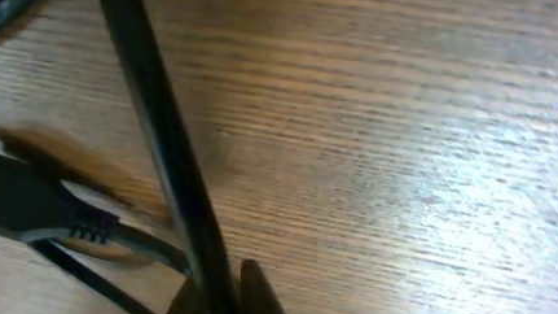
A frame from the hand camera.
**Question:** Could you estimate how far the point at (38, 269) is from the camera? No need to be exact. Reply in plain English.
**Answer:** The distance between the lens and the point at (38, 269) is 15 cm.

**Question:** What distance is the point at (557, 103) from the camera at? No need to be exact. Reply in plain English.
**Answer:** The range from the camera to the point at (557, 103) is 9 cm.

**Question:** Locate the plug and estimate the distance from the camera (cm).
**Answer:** (14, 200), 11 cm

